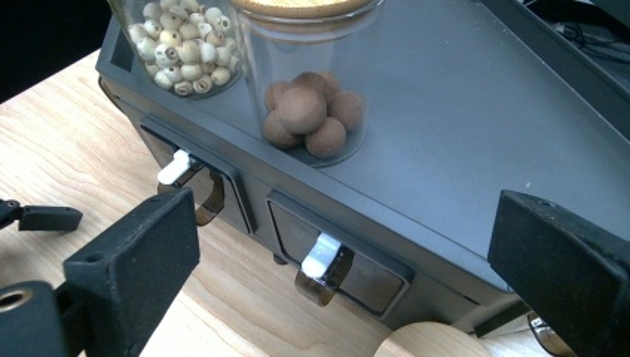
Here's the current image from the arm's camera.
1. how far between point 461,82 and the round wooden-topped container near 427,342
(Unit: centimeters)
I get 16.2 cm.
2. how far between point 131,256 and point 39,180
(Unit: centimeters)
I get 35.6 cm.
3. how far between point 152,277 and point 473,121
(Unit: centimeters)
I get 18.9 cm.
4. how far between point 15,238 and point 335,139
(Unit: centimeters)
I get 31.3 cm.
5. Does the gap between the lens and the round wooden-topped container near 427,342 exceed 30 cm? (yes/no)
No
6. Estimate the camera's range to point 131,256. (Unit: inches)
Depth: 2.5 in.
